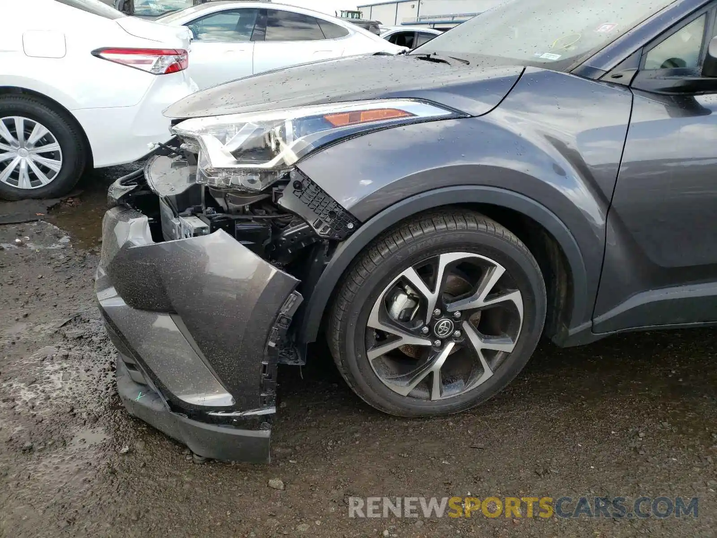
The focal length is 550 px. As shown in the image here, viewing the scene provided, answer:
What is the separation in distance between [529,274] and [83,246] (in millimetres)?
2906

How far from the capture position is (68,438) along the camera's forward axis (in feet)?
6.60

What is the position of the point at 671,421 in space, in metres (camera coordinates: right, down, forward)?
(1.28, 0.63, 2.25)

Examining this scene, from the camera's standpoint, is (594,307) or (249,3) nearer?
(594,307)

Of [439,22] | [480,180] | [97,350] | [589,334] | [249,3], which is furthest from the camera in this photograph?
[439,22]

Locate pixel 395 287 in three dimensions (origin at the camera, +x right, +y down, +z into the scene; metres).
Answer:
(0.13, 0.07, 1.97)

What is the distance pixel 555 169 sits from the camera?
6.19ft

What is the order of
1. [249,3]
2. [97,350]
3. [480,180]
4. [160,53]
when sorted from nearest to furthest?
[480,180], [97,350], [160,53], [249,3]

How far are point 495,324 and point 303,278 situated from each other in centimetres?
82

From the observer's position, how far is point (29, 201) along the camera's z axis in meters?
4.16

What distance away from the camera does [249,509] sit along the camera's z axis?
1.76 m

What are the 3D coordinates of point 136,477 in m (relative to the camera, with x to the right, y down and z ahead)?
(-0.75, 0.71, 1.86)

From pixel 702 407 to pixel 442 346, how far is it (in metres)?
1.23

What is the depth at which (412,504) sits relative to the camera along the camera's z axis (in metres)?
1.82

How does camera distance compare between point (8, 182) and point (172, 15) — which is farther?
point (172, 15)

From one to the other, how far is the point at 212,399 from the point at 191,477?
33cm

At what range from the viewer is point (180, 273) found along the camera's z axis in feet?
5.52

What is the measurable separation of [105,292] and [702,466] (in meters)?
2.25

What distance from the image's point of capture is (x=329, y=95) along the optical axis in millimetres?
1945

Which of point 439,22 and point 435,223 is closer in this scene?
point 435,223

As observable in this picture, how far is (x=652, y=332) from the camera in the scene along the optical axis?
289 cm

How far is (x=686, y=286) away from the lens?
2.18m

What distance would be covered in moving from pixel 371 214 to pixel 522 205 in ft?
1.76
